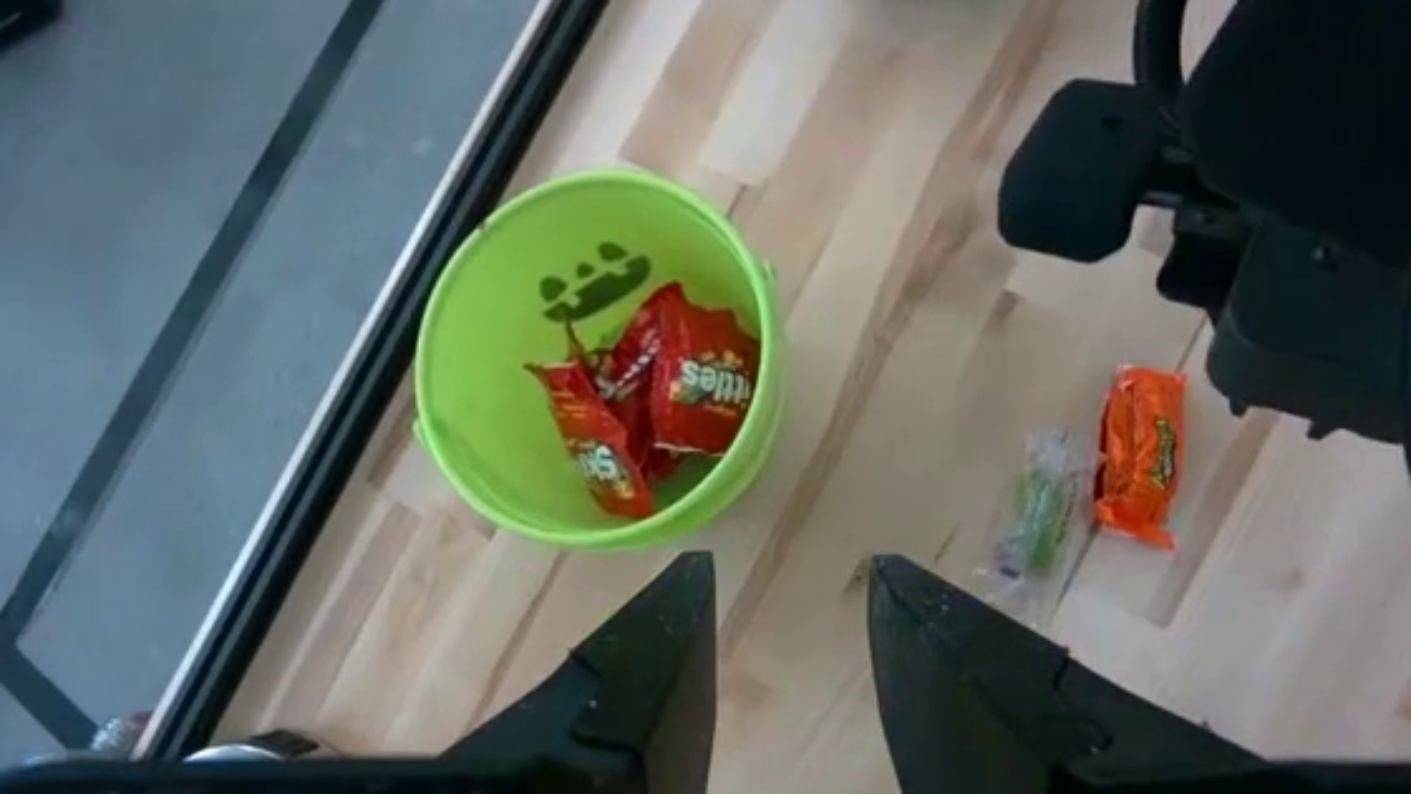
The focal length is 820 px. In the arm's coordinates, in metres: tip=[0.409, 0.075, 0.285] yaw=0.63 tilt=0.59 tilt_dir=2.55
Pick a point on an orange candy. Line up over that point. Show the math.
Orange candy: pixel (1142, 437)
Going straight down, the gripper lands at: (879, 606)
Gap right in the picture ≈ 0.116 m
Gap up in the picture ≈ 0.070 m
Picture right, in the arm's axes = (cos(yaw), sin(yaw)) = (cos(0.63), sin(0.63)) = (0.808, 0.589)
Picture up, in the arm's axes = (-sin(yaw), cos(yaw)) = (-0.589, 0.808)
Move = gap right × picture right + gap up × picture up = 0.116 × (0.808, 0.589) + 0.070 × (-0.589, 0.808) = (0.052, 0.125) m
Goal = tip + move = (0.409, 0.075) + (0.052, 0.125) = (0.461, 0.200) m
Distance to move = √(0.052² + 0.125²) = 0.135 m
Already lined up (within 0.02 m)? 0.135 ≥ 0.02, so no
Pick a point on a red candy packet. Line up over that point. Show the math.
Red candy packet: pixel (593, 429)
Going straight down, the gripper lands at: (879, 606)
Gap right in the picture ≈ -0.113 m
Gap up in the picture ≈ 0.072 m
Picture right, in the arm's axes = (cos(yaw), sin(yaw)) = (cos(0.63), sin(0.63)) = (0.808, 0.589)
Picture up, in the arm's axes = (-sin(yaw), cos(yaw)) = (-0.589, 0.808)
Move = gap right × picture right + gap up × picture up = -0.113 × (0.808, 0.589) + 0.072 × (-0.589, 0.808) = (-0.134, -0.008) m
Goal = tip + move = (0.409, 0.075) + (-0.134, -0.008) = (0.275, 0.067) m
Distance to move = √((-0.134)² + (-0.008)²) = 0.134 m
Already lined up (within 0.02 m)? 0.134 ≥ 0.02, so no
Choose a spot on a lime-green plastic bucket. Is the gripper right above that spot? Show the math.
Lime-green plastic bucket: pixel (603, 235)
Going straight down, the gripper lands at: (879, 606)
Gap right in the picture ≈ -0.111 m
Gap up in the picture ≈ 0.162 m
Picture right, in the arm's axes = (cos(yaw), sin(yaw)) = (cos(0.63), sin(0.63)) = (0.808, 0.589)
Picture up, in the arm's axes = (-sin(yaw), cos(yaw)) = (-0.589, 0.808)
Move = gap right × picture right + gap up × picture up = -0.111 × (0.808, 0.589) + 0.162 × (-0.589, 0.808) = (-0.185, 0.066) m
Goal = tip + move = (0.409, 0.075) + (-0.185, 0.066) = (0.224, 0.141) m
Distance to move = √((-0.185)² + 0.066²) = 0.196 m
Lined up (within 0.02 m)? 0.196 ≥ 0.02, so no
